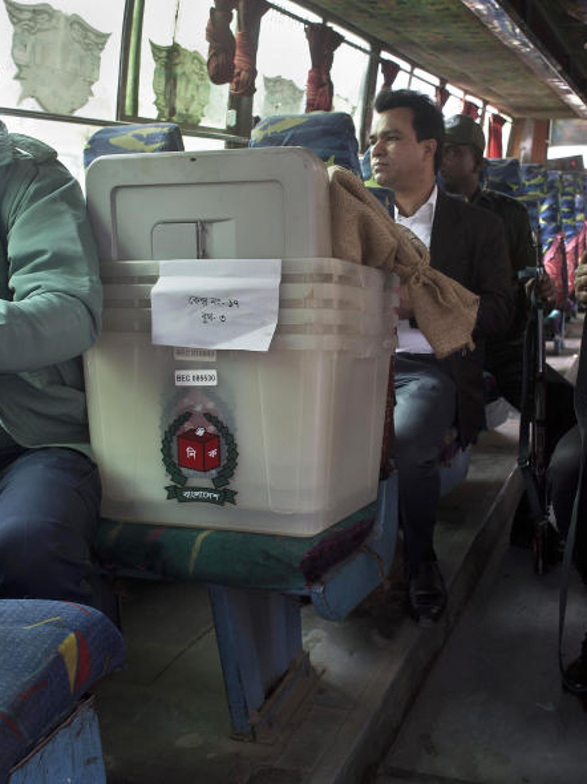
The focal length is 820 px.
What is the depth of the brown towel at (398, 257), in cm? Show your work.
Edges: (330, 200), (473, 342)
Real span: about 38.3 cm
Span in pixels = sqrt((473 - 330)^2 + (342 - 200)^2) = 202 px
Distance from the camera = focal length * real span / span in pixels = 820 * 38.3 / 202 = 155.5 cm
